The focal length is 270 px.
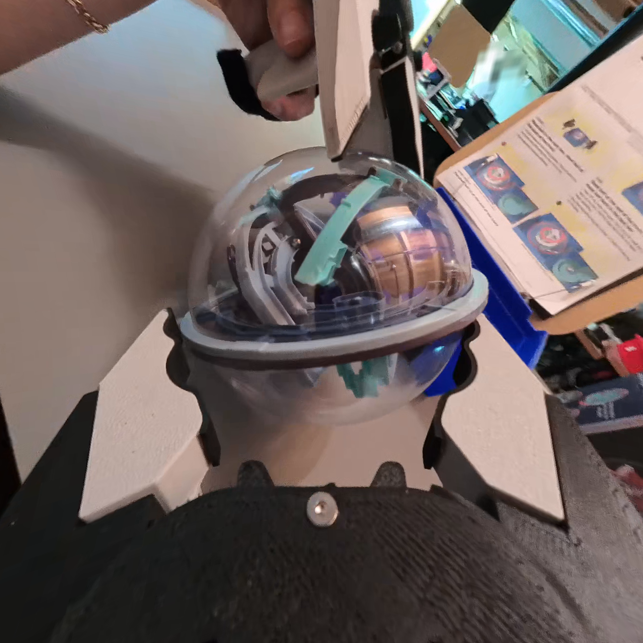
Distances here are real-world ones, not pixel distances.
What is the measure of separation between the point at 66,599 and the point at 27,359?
14.3 centimetres

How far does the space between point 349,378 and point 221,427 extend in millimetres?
109

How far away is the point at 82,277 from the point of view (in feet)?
0.544

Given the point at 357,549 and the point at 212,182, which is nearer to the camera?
the point at 357,549

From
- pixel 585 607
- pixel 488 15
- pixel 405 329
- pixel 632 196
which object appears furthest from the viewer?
pixel 488 15

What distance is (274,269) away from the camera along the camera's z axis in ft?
0.354

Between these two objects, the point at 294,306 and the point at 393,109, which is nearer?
the point at 294,306

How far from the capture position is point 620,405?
0.331 m

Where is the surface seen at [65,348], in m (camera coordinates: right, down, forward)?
(-0.138, 0.014, 0.145)

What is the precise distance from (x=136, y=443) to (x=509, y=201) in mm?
545

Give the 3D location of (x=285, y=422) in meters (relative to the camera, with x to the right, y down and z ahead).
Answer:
(-0.027, 0.074, 0.199)

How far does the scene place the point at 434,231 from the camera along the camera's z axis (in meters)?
0.116

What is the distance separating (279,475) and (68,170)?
0.850ft

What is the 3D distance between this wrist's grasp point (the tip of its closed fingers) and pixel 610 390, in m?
0.484

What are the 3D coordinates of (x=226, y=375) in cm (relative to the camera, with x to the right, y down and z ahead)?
(-4.2, 2.4, 12.1)

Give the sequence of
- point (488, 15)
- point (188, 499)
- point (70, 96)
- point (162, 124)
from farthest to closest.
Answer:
point (488, 15)
point (162, 124)
point (70, 96)
point (188, 499)

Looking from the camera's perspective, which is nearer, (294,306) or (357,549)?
(357,549)

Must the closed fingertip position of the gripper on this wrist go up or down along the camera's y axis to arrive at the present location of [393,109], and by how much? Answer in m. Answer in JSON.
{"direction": "up", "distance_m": 0.122}

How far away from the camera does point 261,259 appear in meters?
0.110

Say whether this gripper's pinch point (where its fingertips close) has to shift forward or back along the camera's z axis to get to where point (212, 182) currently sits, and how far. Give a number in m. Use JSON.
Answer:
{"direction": "forward", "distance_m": 0.123}

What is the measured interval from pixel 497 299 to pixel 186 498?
469mm

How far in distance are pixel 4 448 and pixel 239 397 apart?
0.355ft

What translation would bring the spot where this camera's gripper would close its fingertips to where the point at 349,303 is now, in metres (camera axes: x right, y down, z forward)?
(0.011, 0.008, -0.051)

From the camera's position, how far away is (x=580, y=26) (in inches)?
178.53

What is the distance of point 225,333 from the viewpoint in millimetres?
106

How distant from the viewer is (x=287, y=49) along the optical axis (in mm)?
118

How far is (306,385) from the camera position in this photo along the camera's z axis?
0.348ft
